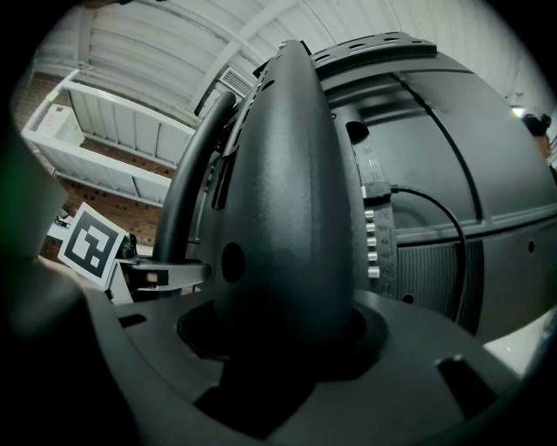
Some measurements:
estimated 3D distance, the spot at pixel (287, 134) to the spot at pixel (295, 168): 3 cm
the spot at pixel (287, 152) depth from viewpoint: 9 cm
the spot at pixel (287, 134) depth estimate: 10 cm
